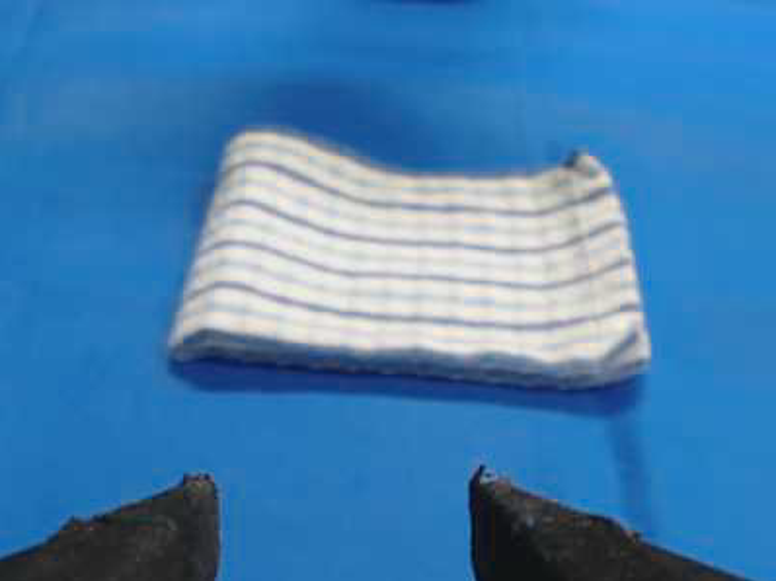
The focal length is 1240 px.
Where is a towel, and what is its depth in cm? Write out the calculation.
Location: (342, 262)
Edge pixels: (200, 243), (636, 274)
Size in the image = sqrt((636 - 200)**2 + (274 - 243)**2) = 437 px
Real size ~ 17.3 cm
Depth = focal length * real size / size in the image = 1240 * 17.3 / 437 = 49.1 cm
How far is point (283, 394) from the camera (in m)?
0.461
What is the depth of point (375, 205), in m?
0.533
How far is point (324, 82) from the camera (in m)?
0.630
